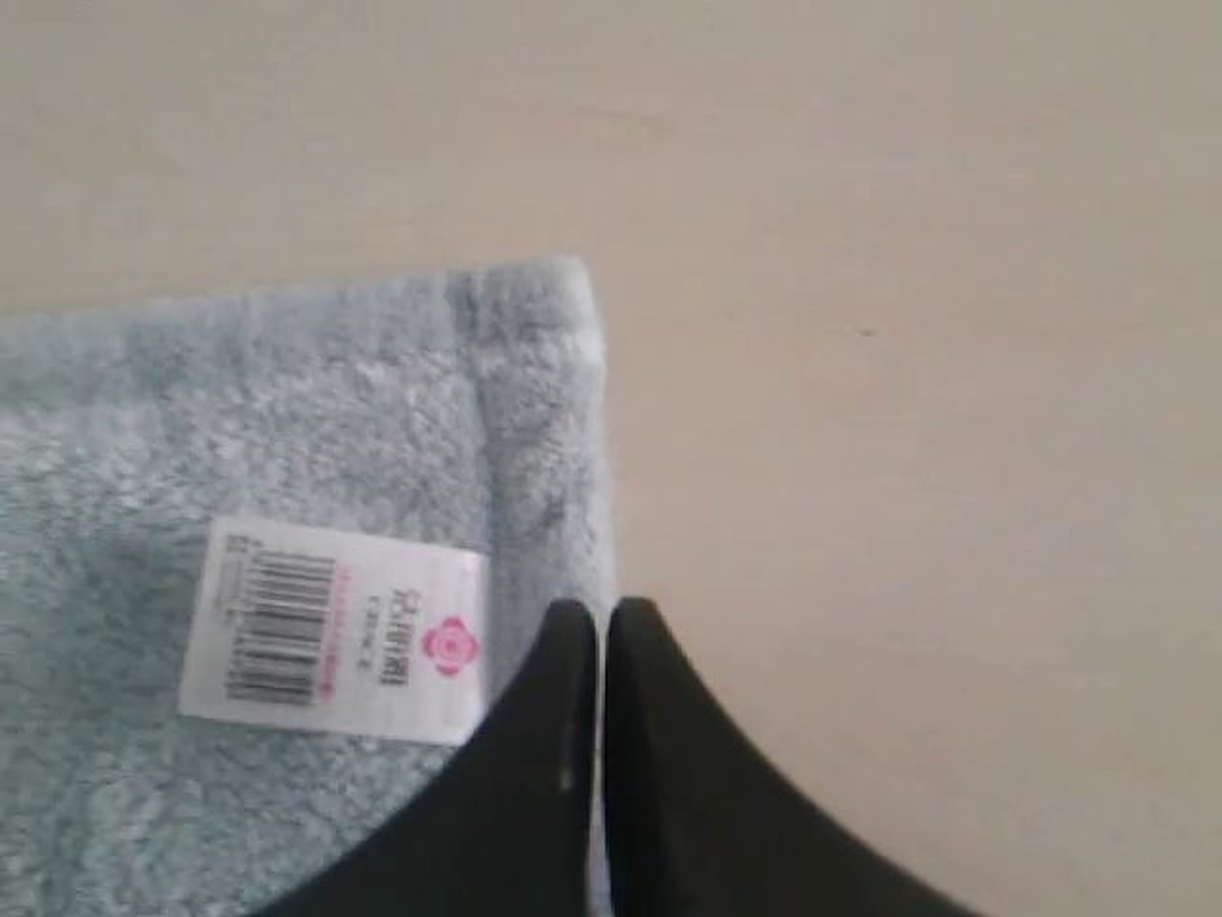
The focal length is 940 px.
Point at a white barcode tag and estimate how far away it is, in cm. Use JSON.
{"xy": [337, 631], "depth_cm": 16.0}
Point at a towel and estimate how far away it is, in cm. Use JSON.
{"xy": [422, 409], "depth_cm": 17.1}
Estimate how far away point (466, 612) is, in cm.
16.0
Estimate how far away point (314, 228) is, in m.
0.183
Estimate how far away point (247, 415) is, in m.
0.172
